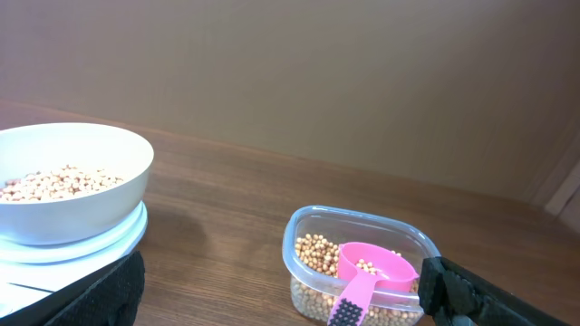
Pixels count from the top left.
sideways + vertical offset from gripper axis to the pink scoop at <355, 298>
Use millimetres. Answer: 51 millimetres right / 113 millimetres down.
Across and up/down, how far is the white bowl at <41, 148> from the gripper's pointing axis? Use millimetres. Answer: 286 millimetres left / 53 millimetres down.
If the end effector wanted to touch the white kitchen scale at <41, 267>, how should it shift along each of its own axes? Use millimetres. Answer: 221 millimetres left / 123 millimetres down / 125 millimetres forward.
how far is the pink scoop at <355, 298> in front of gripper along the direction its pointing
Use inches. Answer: 3.4 inches.
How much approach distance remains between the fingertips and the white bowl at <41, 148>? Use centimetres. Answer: 23.9 centimetres.
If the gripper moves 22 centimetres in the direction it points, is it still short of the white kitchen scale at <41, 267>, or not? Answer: No.
